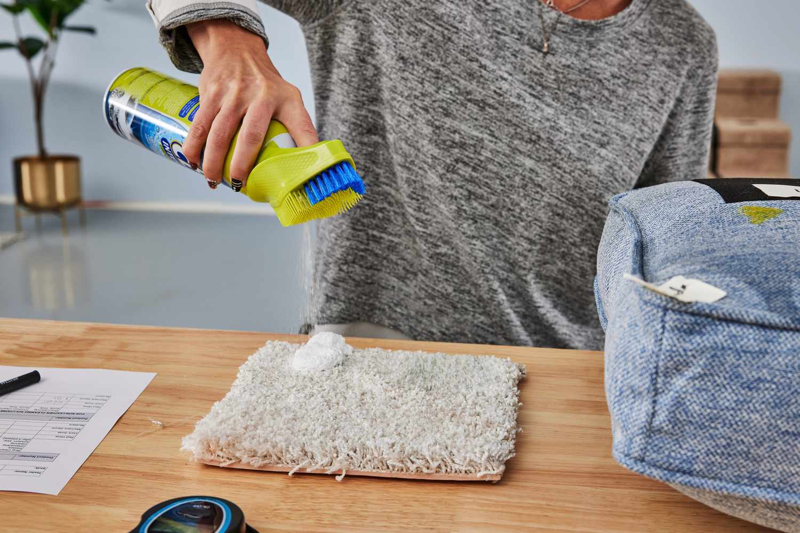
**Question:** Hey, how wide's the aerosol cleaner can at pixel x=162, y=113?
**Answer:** 73 millimetres.

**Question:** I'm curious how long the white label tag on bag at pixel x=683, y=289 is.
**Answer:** 72 millimetres.

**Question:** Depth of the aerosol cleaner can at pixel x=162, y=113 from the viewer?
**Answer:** 1031 millimetres.

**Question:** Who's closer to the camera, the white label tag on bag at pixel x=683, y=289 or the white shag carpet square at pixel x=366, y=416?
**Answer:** The white label tag on bag.

